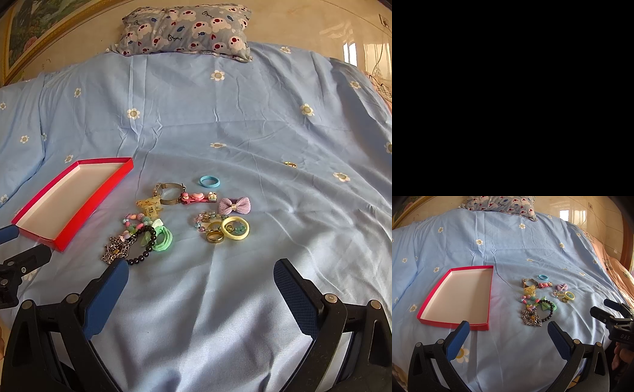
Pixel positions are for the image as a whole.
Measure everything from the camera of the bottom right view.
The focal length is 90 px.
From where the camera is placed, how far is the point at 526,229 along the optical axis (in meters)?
0.53

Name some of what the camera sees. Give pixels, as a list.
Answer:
- silver chain (531, 318)
- peach blanket (616, 274)
- black bead bracelet (549, 315)
- empty red box (437, 320)

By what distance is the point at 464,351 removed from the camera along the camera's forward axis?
0.15m

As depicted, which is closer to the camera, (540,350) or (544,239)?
(540,350)

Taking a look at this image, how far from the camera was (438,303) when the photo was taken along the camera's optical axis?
236 millimetres

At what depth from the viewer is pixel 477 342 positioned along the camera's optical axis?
0.17 meters

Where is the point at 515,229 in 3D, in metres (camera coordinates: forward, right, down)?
(0.521, 0.050, -0.453)

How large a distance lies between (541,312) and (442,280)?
37.2 cm

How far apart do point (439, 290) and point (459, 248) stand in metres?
0.34

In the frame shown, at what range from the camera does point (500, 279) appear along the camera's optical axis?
37.0 cm

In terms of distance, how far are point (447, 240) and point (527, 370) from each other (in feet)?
2.38

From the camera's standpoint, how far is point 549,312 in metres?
0.22

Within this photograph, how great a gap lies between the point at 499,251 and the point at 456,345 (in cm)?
55.6

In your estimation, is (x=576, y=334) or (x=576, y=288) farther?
(x=576, y=288)

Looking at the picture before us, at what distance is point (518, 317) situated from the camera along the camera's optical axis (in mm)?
219

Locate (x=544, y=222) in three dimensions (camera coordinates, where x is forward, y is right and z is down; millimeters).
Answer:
(518, 278, -564)

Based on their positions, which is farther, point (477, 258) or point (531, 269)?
point (477, 258)

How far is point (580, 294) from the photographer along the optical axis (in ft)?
0.90
